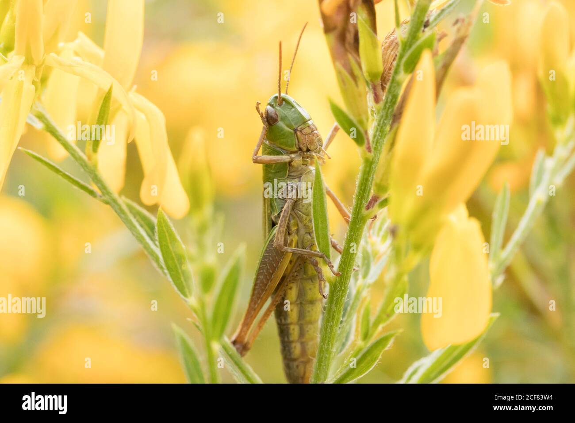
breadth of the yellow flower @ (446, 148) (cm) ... 0.5
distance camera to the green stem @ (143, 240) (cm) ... 5.5
